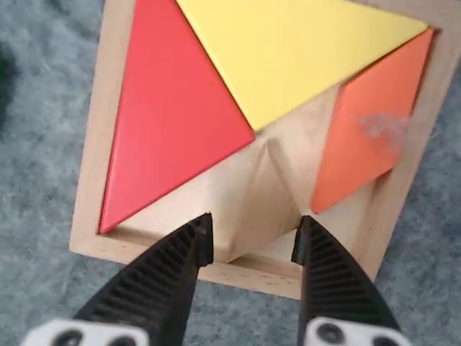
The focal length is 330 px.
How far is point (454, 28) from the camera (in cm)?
11.2
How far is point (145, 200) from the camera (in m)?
0.123
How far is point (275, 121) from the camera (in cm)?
12.6
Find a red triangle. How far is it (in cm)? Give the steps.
Pixel: (173, 122)
Edge pixels: (118, 113), (253, 135)
Span in pixels = sqrt((253 - 118)^2 + (135 - 113)^2) = 137 px
Actual span: about 4.9 cm
Depth = focal length * actual span / span in pixels = 330 * 4.9 / 137 = 11.8 cm
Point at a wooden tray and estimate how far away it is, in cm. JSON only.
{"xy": [89, 180], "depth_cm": 12.2}
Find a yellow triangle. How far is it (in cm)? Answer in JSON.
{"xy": [288, 51], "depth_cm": 11.2}
